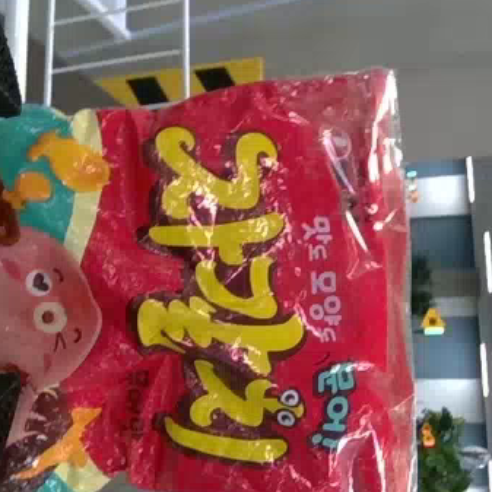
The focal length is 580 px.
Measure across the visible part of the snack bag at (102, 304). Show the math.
Actual size ≈ 13.2 cm
Edge pixels: (102, 111), (102, 483)
Size in the image = 483 − 111 = 372 px
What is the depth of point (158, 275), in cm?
18.2
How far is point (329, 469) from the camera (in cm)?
18.8
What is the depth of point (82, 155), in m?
0.19
